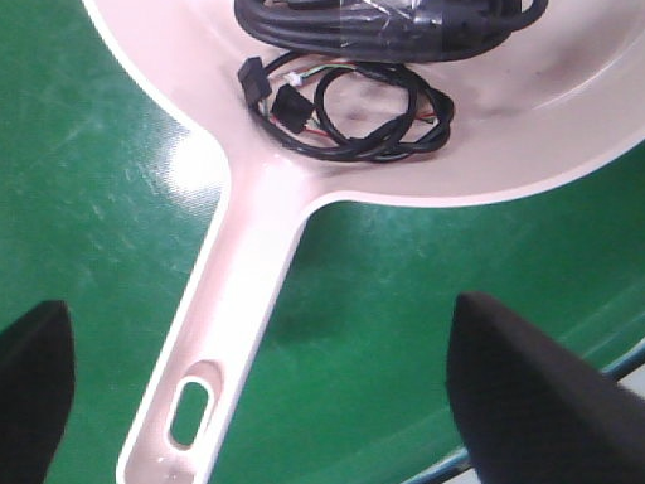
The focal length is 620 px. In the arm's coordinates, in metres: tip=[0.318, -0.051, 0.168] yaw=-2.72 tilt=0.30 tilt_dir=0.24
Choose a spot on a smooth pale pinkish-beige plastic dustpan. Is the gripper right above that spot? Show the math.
Smooth pale pinkish-beige plastic dustpan: at (583, 83)
Spot straight below the gripper: (332, 200)
Error right in the image ≈ 0.076 m
Error up in the image ≈ 0.033 m
Image right, in the arm's axes = (cos(yaw), sin(yaw)) = (cos(-2.72), sin(-2.72)) = (-0.912, -0.409)
Image up, in the arm's axes = (-sin(yaw), cos(yaw)) = (0.409, -0.912)
Move = error right × image right + error up × image up = 0.076 × (-0.912, -0.409) + 0.033 × (0.409, -0.912) = (-0.056, -0.061) m
Target = tip + move = (0.318, -0.051) + (-0.056, -0.061) = (0.262, -0.112) m
Distance to move = √((-0.056)² + (-0.061)²) = 0.083 m
Lined up (within 0.02 m)? 0.083 ≥ 0.02, so no
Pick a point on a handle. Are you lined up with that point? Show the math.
Handle: at (242, 266)
Spot straight below the gripper: (332, 200)
Error right in the image ≈ -0.028 m
Error up in the image ≈ -0.025 m
Image right, in the arm's axes = (cos(yaw), sin(yaw)) = (cos(-2.72), sin(-2.72)) = (-0.912, -0.409)
Image up, in the arm's axes = (-sin(yaw), cos(yaw)) = (0.409, -0.912)
Move = error right × image right + error up × image up = -0.028 × (-0.912, -0.409) + (-0.025) × (0.409, -0.912) = (0.015, 0.034) m
Target = tip + move = (0.318, -0.051) + (0.015, 0.034) = (0.333, -0.017) m
Distance to move = √(0.015² + 0.034²) = 0.037 m
Lined up (within 0.02 m)? 0.037 ≥ 0.02, so no
